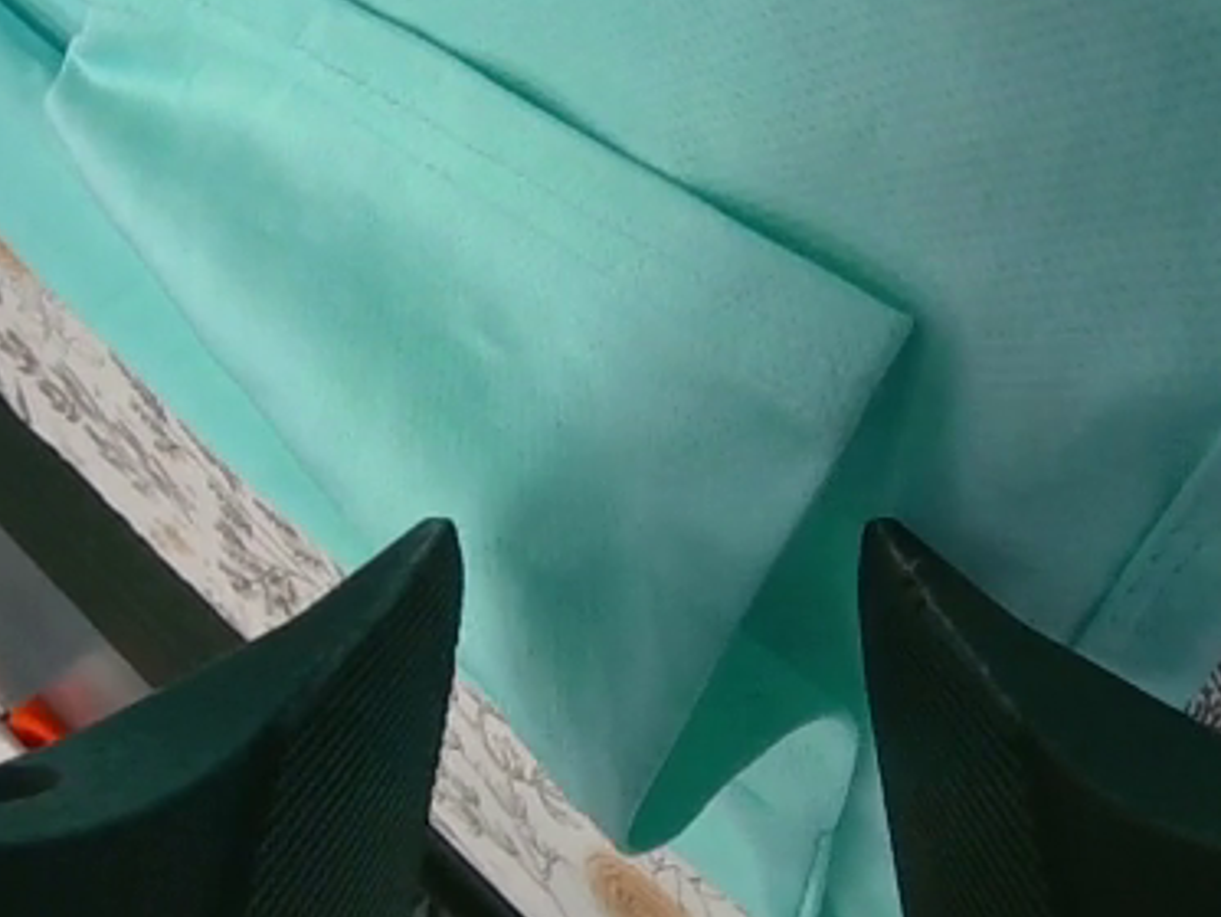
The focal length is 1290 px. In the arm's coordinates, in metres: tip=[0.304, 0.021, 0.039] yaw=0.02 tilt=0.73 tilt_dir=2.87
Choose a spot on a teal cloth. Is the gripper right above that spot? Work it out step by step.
Teal cloth: at (656, 86)
Going straight down, the gripper lands at: (668, 537)
Offset right in the picture ≈ -0.023 m
Offset up in the picture ≈ 0.039 m
Picture right, in the arm's axes = (cos(yaw), sin(yaw)) = (cos(0.02), sin(0.02)) = (1.000, 0.020)
Picture up, in the arm's axes = (-sin(yaw), cos(yaw)) = (-0.020, 1.000)
Move = offset right × picture right + offset up × picture up = -0.023 × (1.000, 0.020) + 0.039 × (-0.020, 1.000) = (-0.024, 0.039) m
Target = tip + move = (0.304, 0.021) + (-0.024, 0.039) = (0.280, 0.060) m
Distance to move = √((-0.024)² + 0.039²) = 0.046 m
Lined up (within 0.02 m)? 0.046 ≥ 0.02, so no
